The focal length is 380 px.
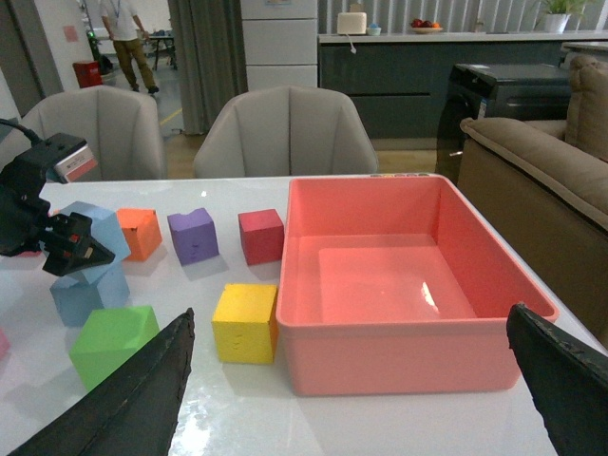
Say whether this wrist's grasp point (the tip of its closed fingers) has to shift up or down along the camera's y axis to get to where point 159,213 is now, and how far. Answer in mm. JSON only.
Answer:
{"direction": "up", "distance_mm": 60}

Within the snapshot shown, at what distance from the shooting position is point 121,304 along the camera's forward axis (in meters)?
0.492

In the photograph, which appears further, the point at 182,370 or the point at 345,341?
the point at 345,341

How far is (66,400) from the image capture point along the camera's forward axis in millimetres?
380

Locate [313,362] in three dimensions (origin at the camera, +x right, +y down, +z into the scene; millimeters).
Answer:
(8, 118, 343)

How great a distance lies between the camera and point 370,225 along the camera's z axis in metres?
0.637

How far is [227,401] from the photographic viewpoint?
37.5 cm

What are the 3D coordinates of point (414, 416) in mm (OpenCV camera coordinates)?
(105, 175, 357)

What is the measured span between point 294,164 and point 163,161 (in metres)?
0.354

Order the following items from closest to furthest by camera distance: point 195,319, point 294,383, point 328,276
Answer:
point 294,383 → point 195,319 → point 328,276

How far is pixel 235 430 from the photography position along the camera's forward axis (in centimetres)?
34.8

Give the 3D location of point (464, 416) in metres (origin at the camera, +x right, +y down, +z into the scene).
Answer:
(0.151, 0.175, 0.356)

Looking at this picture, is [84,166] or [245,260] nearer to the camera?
[84,166]

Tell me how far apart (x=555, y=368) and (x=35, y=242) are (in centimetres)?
45.1

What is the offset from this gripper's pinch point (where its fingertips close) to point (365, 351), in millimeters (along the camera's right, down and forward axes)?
(46, 83, 235)

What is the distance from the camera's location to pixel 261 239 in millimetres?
560

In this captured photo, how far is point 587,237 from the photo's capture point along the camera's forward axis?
992 mm

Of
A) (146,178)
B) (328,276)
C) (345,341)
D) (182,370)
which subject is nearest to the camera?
(182,370)

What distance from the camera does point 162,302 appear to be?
0.507 m

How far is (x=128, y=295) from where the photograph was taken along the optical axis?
1.689 ft

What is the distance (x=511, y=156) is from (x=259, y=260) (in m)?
1.156

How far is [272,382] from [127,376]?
13.48 inches

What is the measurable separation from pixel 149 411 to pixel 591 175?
1.264 metres

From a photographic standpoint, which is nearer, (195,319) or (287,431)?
(287,431)

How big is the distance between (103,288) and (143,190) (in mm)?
446

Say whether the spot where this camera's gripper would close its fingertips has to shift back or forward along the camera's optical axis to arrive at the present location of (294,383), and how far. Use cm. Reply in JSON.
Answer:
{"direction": "forward", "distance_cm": 26.6}

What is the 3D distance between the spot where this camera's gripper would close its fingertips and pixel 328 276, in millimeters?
452
